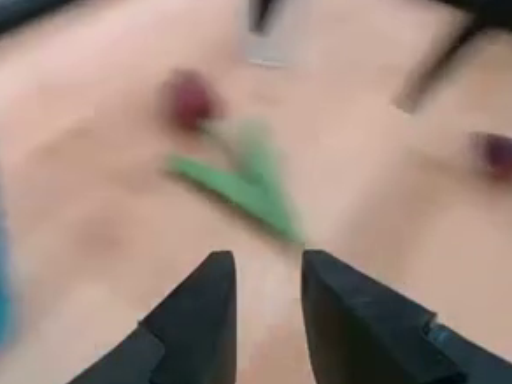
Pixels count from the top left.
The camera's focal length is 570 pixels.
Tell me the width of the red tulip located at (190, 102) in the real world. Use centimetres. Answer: 3.7cm.
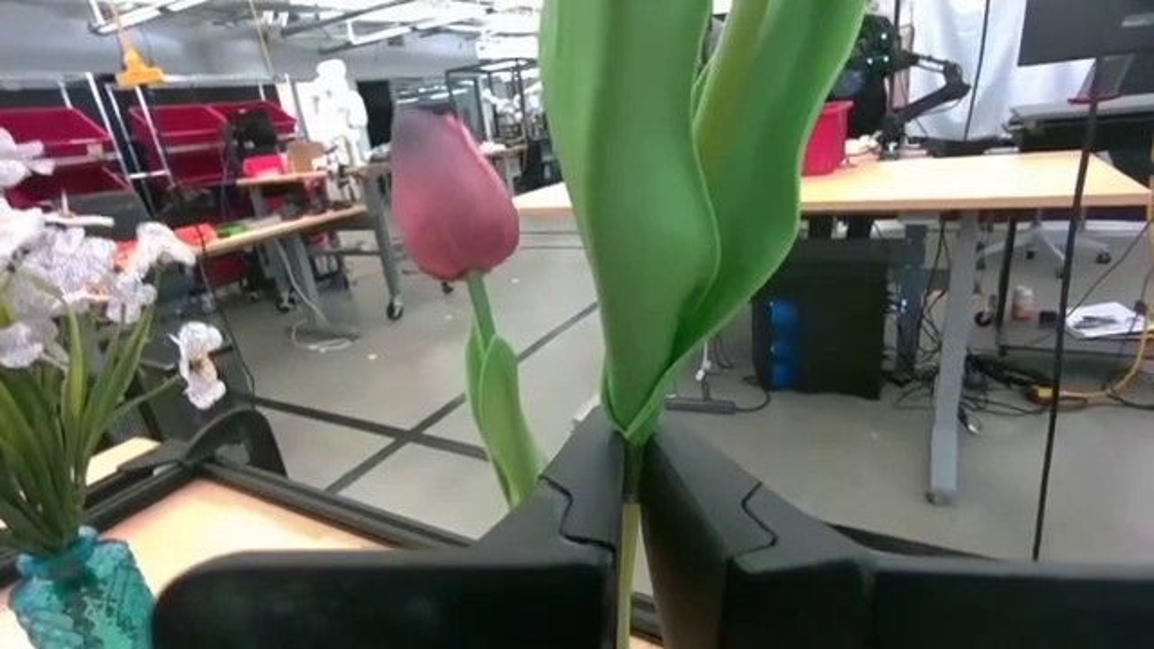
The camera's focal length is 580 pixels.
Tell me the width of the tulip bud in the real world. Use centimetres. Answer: 2.9cm.
